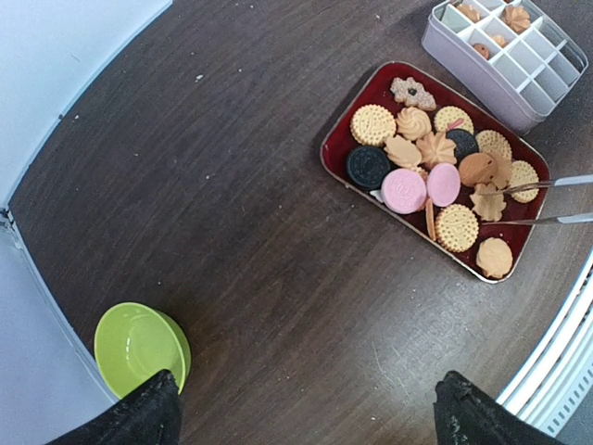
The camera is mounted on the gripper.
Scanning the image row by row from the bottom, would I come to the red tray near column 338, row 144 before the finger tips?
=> No.
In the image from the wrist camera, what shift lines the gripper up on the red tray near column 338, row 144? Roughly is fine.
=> 3 centimeters right, then 4 centimeters up.
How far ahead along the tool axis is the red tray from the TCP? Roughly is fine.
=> 26 centimeters.
